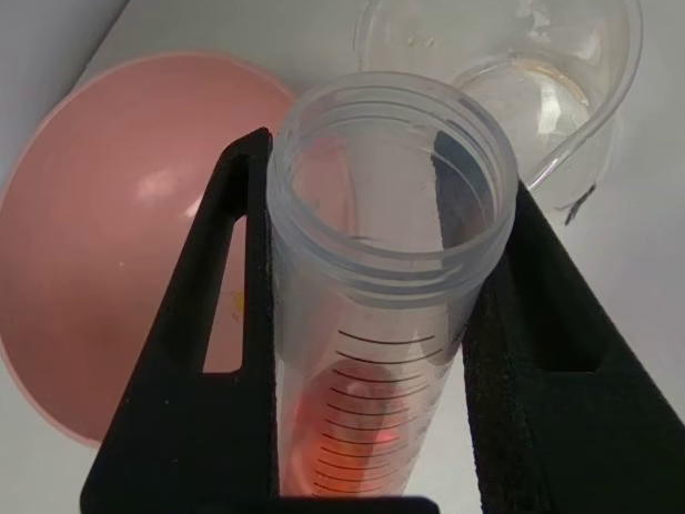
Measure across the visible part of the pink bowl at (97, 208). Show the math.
Real span ≈ 14.2 cm
Edge pixels: (15, 378), (199, 53)
Span in pixels = √((199 - 15)² + (378 - 53)²) = 373 px
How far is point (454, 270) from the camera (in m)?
0.092
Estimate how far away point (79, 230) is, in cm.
31.6
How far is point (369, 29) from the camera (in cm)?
22.4
